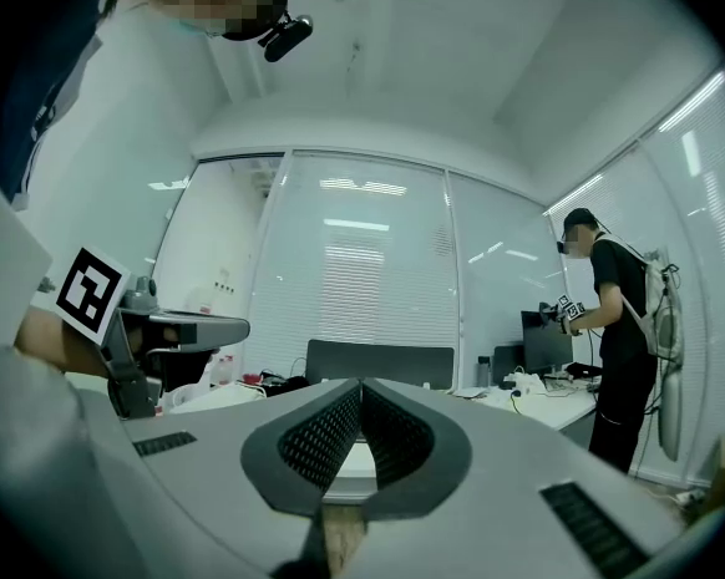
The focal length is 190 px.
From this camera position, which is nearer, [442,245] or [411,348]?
[411,348]

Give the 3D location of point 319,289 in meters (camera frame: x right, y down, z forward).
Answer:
(-0.235, 0.001, 1.017)

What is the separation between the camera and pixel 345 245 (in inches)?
42.84

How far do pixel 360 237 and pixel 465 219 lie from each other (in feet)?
2.510

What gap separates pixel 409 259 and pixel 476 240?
533 mm

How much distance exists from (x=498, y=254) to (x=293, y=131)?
1890 millimetres

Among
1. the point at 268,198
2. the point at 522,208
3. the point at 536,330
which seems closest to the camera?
the point at 536,330

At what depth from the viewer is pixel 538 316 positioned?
2.906 ft

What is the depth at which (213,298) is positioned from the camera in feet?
3.356

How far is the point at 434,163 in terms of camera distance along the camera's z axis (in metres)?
1.259

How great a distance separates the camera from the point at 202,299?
3.321 ft

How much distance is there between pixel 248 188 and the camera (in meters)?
1.206

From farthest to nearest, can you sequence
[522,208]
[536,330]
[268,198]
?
[522,208]
[268,198]
[536,330]

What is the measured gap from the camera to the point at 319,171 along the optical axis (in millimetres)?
1214

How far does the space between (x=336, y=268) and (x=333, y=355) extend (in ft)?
1.545

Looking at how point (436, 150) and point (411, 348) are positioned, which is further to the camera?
point (436, 150)

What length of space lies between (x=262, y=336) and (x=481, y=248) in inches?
57.87

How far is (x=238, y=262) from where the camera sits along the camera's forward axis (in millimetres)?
1085

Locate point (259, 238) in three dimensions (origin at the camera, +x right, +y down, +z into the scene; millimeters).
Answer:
(-624, -308, 1043)

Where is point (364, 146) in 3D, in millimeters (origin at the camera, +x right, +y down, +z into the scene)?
(13, -1109, 1250)

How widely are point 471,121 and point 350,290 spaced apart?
2338 mm

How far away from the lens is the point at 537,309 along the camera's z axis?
1.085 metres

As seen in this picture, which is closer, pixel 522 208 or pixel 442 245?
pixel 442 245
